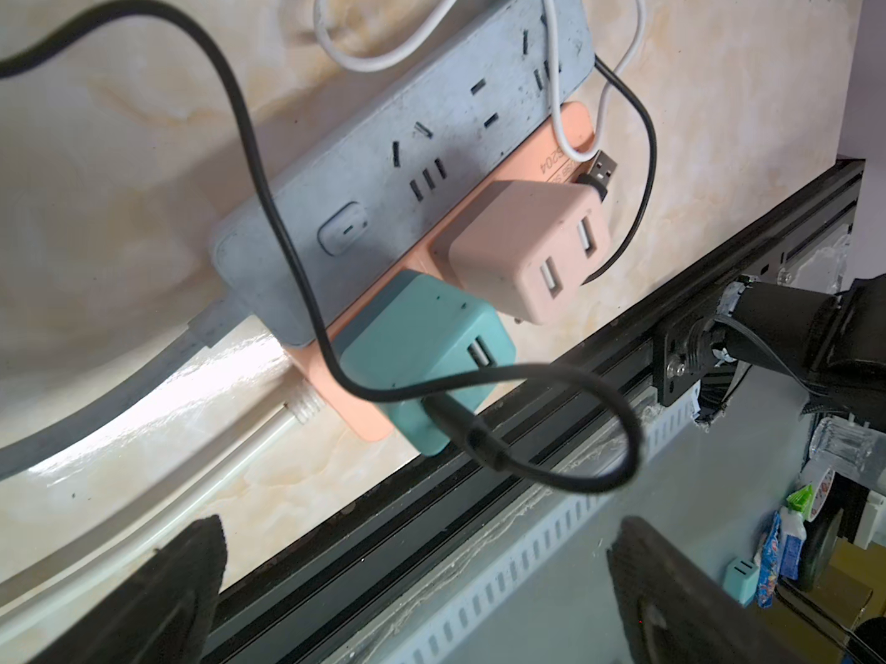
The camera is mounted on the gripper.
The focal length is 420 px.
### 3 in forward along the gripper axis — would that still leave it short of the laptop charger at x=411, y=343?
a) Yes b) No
b)

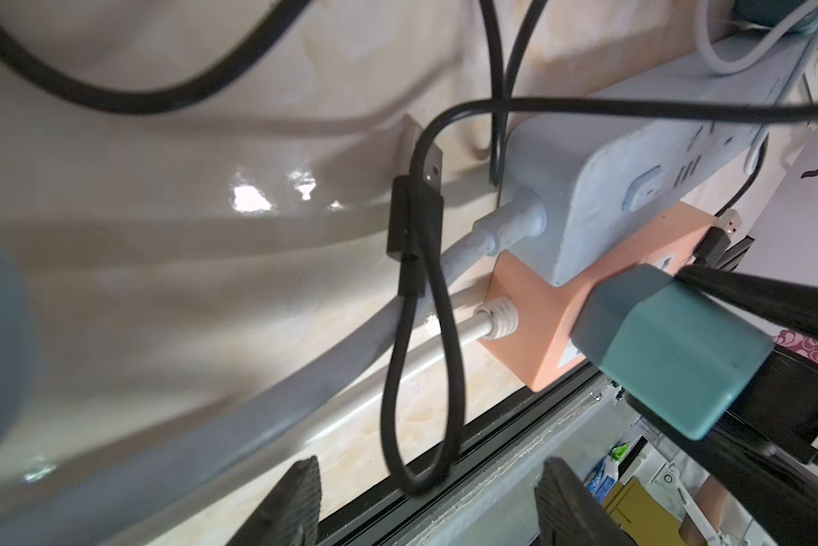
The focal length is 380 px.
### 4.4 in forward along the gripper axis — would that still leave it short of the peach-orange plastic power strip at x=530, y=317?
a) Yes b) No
b)

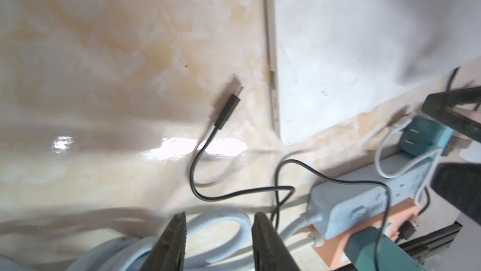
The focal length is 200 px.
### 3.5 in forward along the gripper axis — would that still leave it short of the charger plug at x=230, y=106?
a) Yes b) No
b)

